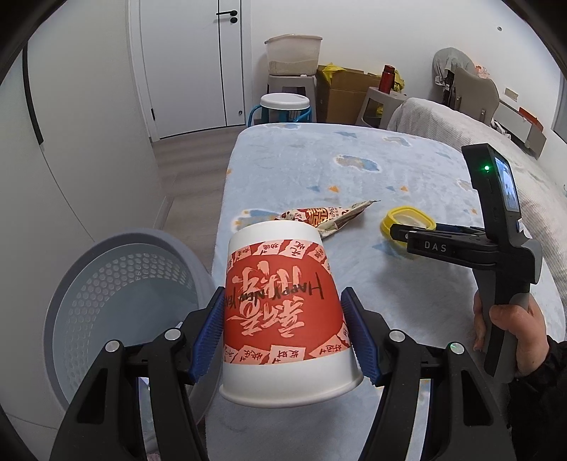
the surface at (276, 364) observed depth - 7.0 centimeters
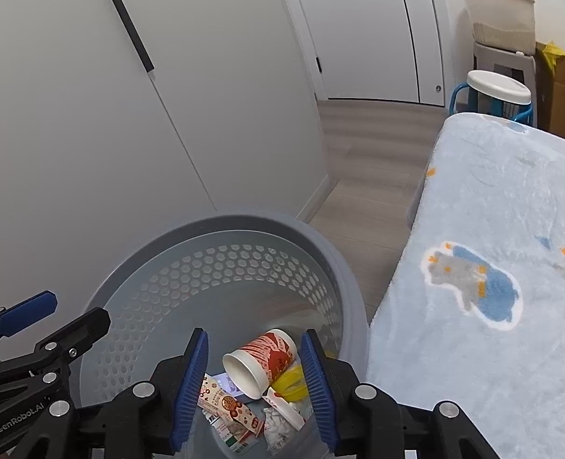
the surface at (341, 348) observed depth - 14.9 centimeters
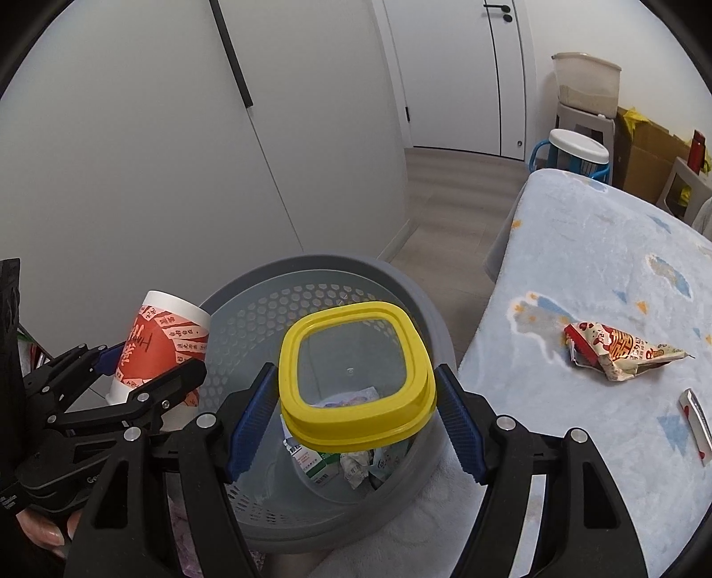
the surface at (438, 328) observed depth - 17.7 centimeters
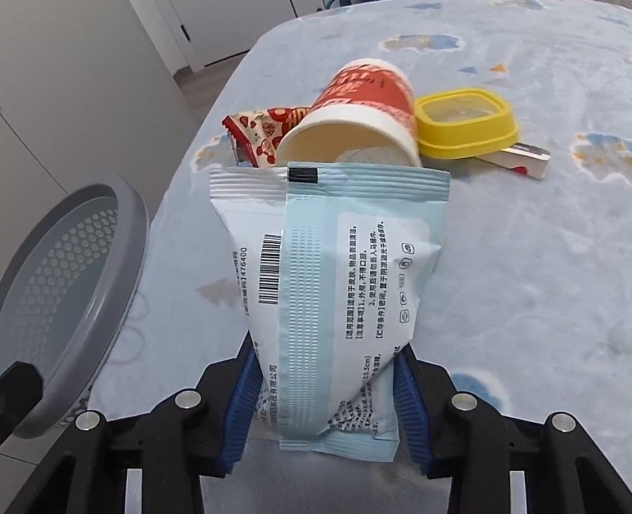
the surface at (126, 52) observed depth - 67.7 centimeters
